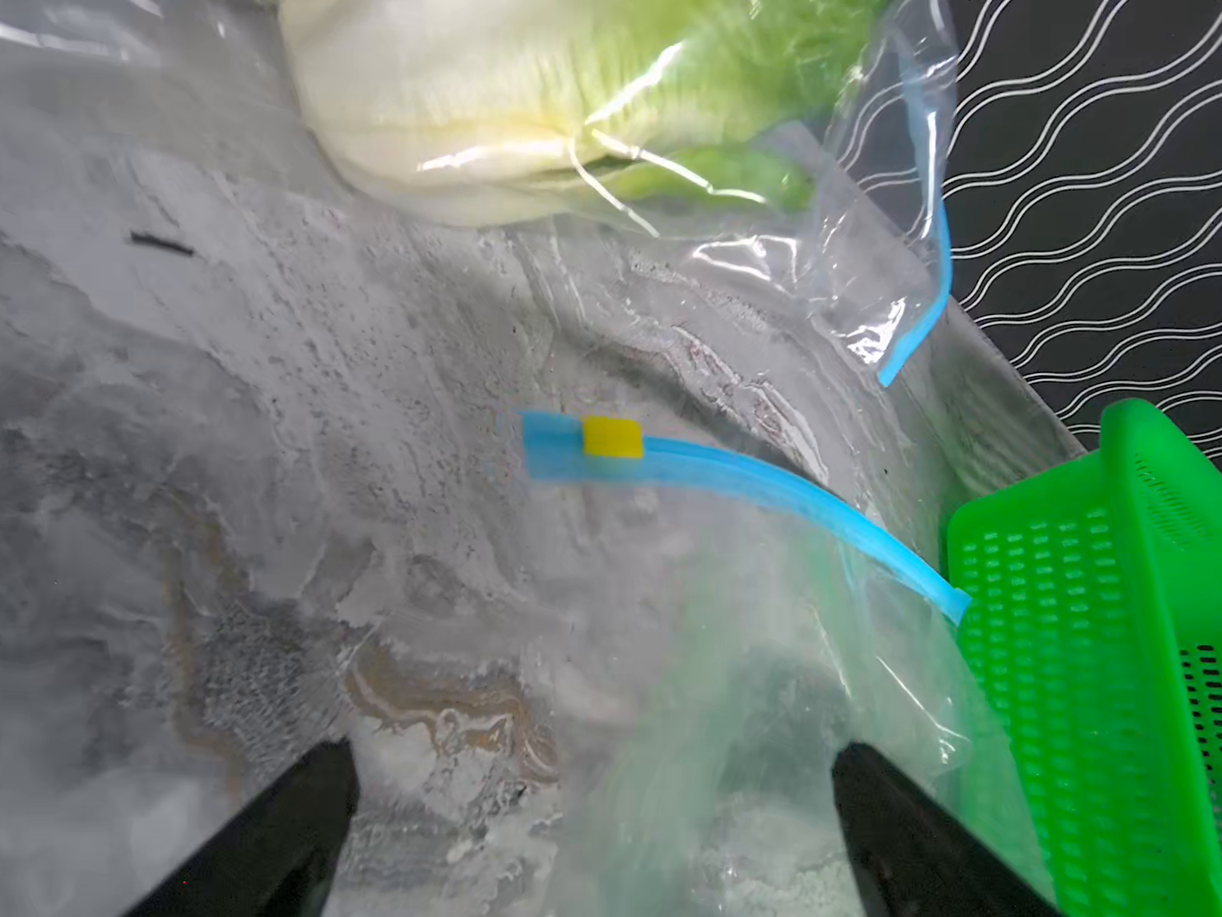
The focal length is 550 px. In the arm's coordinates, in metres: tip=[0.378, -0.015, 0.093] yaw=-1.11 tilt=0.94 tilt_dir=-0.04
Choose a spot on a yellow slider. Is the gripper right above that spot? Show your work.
Yellow slider: at (611, 437)
Where the gripper would land: (441, 731)
Gap right in the image: about 0.059 m
Gap up in the image: about 0.096 m
Image right, in the arm's axes = (cos(yaw), sin(yaw)) = (cos(-1.11), sin(-1.11)) = (0.445, -0.896)
Image up, in the arm's axes = (-sin(yaw), cos(yaw)) = (0.896, 0.445)
Move = gap right * image right + gap up * image up = 0.059 * (0.445, -0.896) + 0.096 * (0.896, 0.445) = (0.112, -0.010) m
Goal = tip + move = (0.378, -0.015) + (0.112, -0.010) = (0.490, -0.025) m
Length of the move = sqrt(0.112^2 + (-0.010)^2) = 0.112 m
Lined up (within 0.02 m)? 0.112 >= 0.02, so no
